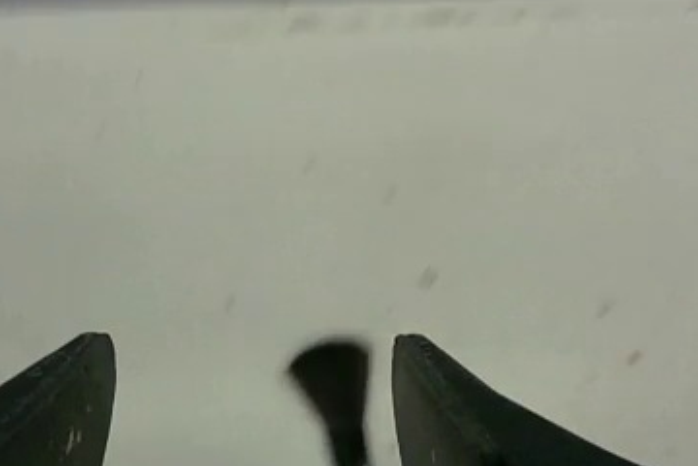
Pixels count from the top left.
Input: Is the black brush positioned to the left or right of the gripper in this frame? Reply in plain English.
Output: From the hand's current position, the black brush is to the right.
Input: how much further does the gripper need to advance to be level with the black brush
[cm] Reply in plain English.
Output: Measured along the approach axis, the fingertips are short of the black brush by 10.3 cm.
